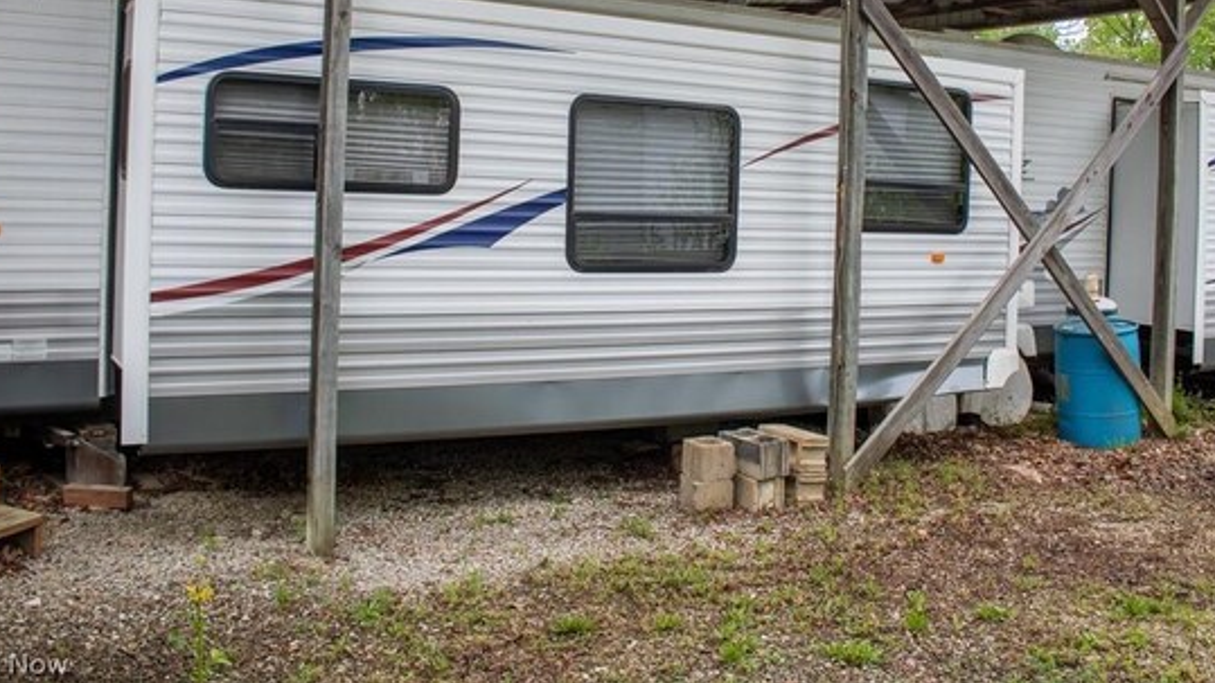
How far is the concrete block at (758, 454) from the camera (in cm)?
574.2
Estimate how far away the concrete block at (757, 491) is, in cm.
573.0
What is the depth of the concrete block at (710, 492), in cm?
570.3
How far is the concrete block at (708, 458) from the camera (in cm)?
571.9
